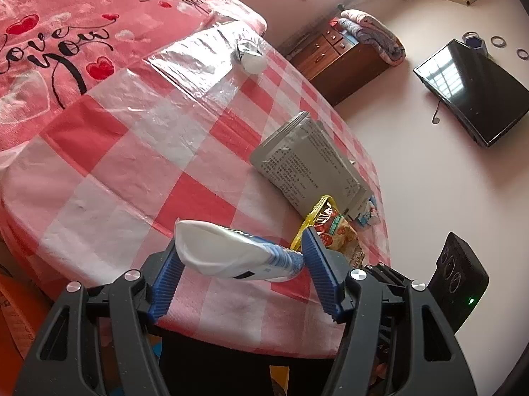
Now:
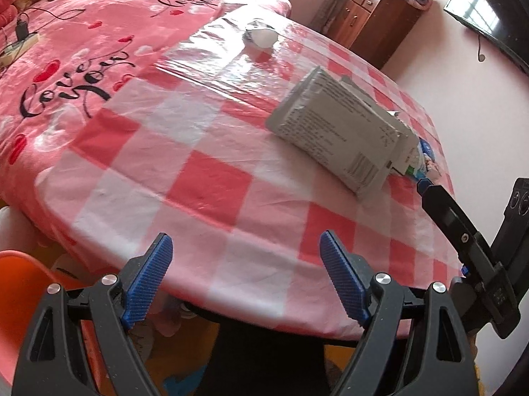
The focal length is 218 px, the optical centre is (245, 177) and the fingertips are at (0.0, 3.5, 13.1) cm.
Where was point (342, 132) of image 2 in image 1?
[316, 179]
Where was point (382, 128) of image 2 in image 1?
[348, 180]
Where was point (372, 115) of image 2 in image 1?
[342, 168]
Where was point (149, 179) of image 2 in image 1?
[135, 197]
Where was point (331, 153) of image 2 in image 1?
[302, 196]
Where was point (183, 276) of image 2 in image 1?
[176, 307]
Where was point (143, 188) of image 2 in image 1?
[129, 207]
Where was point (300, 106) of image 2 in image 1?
[285, 148]
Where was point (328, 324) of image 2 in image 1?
[294, 345]
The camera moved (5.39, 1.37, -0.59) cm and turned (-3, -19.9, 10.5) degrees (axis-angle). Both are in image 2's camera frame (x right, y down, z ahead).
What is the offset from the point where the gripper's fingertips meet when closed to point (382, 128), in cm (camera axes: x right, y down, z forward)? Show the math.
In image 1: (348, 180)
Lens distortion: too large to triangulate
Estimated depth ≈ 19.1 cm
Right of the camera ≈ 14.4 cm
Down from the camera ≈ -5.2 cm
From the fingertips = (right, down, depth) - fingertips = (14.4, -5.2, 19.1) - (0.0, 3.5, 13.1) = (14.4, -8.7, 6.0) cm
Is that point where the fingertips would close? no
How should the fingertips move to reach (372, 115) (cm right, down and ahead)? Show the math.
In image 1: (342, 168)
Lens distortion: too large to triangulate
Estimated depth ≈ 19.2 cm
Right of the camera ≈ 13.2 cm
Down from the camera ≈ -6.4 cm
From the fingertips = (right, down, depth) - fingertips = (13.2, -6.4, 19.2) - (0.0, 3.5, 13.1) = (13.2, -9.9, 6.1) cm
Is that point where the fingertips would close? no
